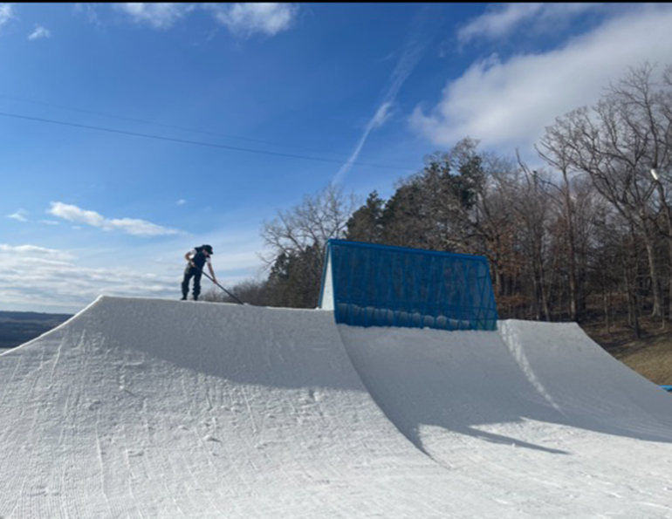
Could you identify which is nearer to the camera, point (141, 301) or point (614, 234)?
point (141, 301)

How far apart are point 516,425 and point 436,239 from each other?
2454 centimetres

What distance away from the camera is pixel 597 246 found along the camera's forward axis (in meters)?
35.4

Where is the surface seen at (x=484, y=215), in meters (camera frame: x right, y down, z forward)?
(9.52, -2.85, 35.16)

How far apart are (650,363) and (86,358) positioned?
25.0m

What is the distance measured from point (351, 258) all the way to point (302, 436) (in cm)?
634

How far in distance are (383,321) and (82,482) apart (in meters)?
8.61

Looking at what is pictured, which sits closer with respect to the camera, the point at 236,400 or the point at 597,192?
the point at 236,400

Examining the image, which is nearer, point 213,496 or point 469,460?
point 213,496

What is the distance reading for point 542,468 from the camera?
8.33 m

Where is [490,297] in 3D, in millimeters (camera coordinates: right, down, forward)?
(4385, 1068, 15641)

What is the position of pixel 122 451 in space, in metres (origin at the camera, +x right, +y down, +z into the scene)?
(-2.81, 2.53, 7.24)

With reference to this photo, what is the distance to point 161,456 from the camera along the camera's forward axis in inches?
287

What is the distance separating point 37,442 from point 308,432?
12.5 feet

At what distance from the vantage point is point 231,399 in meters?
9.10

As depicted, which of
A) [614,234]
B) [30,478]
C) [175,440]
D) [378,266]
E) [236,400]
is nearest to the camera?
[30,478]

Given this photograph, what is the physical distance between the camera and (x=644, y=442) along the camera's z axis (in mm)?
10500

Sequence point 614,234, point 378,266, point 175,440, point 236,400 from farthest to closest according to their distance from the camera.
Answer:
1. point 614,234
2. point 378,266
3. point 236,400
4. point 175,440

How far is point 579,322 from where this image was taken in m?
35.3

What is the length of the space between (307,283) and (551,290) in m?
16.7

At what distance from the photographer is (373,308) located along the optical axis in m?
13.9

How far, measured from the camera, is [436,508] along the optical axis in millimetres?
6113

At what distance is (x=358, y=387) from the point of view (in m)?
10.6
